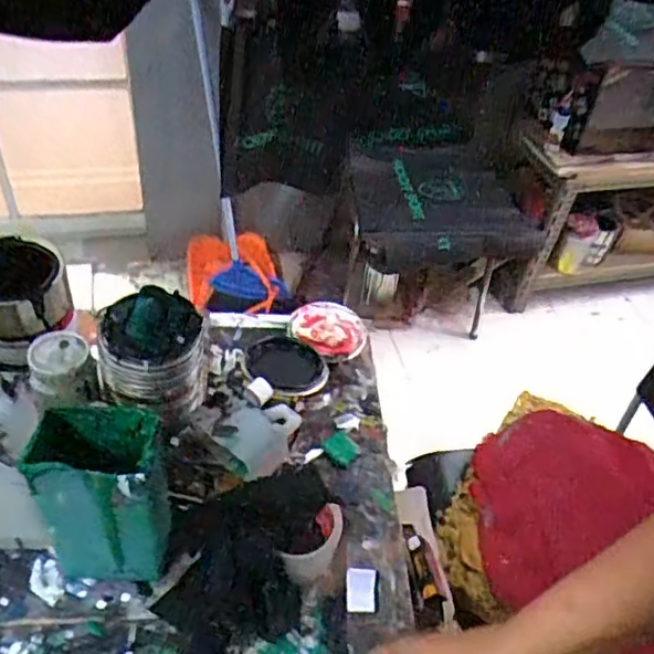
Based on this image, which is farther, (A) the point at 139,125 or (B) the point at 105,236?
(B) the point at 105,236

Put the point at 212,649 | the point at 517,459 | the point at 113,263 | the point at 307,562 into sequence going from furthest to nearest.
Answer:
the point at 113,263, the point at 517,459, the point at 307,562, the point at 212,649

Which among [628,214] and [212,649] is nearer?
[212,649]

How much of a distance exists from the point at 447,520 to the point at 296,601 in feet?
1.263

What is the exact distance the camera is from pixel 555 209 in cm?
192.5

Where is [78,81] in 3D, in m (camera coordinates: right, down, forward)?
(-0.697, -0.691, 1.849)

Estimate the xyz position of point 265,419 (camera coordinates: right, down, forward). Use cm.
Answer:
(-6.6, 9.9, 70.3)

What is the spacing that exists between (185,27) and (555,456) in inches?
49.02

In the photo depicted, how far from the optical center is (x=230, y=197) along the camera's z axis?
201.1 centimetres

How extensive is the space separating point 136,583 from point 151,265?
168.4cm

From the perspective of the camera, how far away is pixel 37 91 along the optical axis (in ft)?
6.287

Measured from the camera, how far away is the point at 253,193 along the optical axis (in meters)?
1.987

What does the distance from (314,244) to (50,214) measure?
3.083ft

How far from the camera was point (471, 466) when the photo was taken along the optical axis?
3.385 ft

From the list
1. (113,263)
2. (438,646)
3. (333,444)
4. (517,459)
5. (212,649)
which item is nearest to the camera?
(438,646)

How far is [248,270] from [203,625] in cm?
160.5

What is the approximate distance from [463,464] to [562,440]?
0.176 m

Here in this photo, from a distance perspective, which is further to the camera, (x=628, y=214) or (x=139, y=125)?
(x=628, y=214)

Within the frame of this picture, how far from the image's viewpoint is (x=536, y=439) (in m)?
1.090

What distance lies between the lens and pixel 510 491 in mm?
1029

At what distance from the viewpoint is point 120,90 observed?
185.1 centimetres

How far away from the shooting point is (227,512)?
2.209 ft

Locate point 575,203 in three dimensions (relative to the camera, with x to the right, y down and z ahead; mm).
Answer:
(752, -374, 1994)
